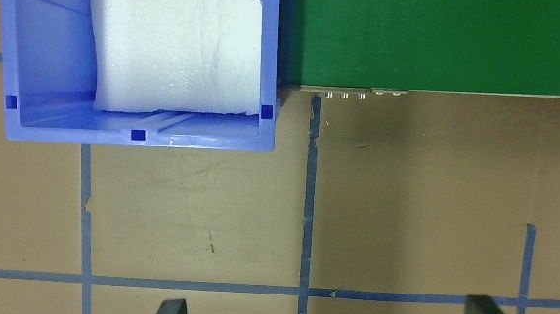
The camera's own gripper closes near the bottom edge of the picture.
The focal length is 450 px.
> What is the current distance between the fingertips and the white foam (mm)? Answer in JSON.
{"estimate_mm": 340}
